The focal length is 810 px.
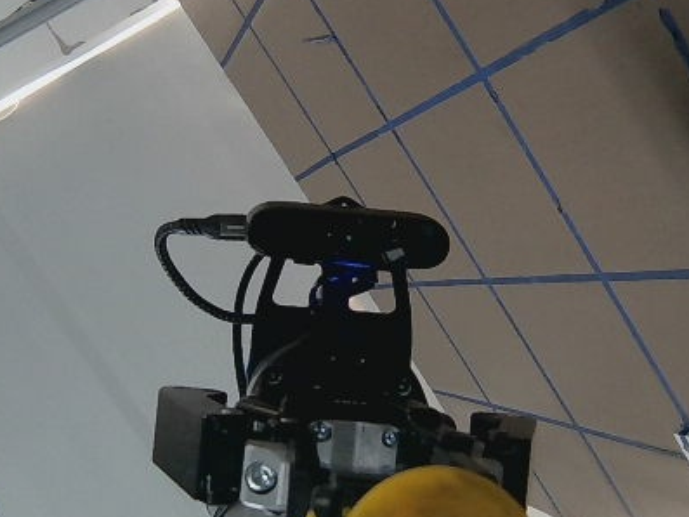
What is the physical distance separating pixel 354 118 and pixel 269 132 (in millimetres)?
363

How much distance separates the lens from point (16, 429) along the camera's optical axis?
2.359m

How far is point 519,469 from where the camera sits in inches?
9.87

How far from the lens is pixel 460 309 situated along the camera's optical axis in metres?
1.177

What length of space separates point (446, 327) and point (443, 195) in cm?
31.5

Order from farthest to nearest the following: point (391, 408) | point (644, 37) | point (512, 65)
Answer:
point (512, 65) → point (644, 37) → point (391, 408)

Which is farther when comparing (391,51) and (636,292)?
(391,51)

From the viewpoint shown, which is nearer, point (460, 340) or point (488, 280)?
point (488, 280)

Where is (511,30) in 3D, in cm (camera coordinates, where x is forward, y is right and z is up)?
(71.5, 14.5, 19.9)

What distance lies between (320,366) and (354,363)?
0.014m

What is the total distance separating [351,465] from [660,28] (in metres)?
0.450

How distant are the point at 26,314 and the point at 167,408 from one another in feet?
7.505

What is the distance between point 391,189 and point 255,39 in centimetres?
31.9

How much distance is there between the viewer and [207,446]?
0.809ft

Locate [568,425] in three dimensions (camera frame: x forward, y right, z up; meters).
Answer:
(1.110, 0.305, -0.229)

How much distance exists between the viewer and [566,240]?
2.759ft

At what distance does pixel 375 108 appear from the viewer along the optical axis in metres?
1.024

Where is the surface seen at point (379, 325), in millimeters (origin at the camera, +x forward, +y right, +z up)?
(327, 14, -27)

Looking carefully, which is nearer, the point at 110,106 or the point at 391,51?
the point at 391,51

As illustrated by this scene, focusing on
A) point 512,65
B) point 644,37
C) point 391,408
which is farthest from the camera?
point 512,65

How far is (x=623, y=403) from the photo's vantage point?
37.02 inches

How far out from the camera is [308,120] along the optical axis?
1.238 metres

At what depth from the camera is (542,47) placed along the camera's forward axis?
697 mm
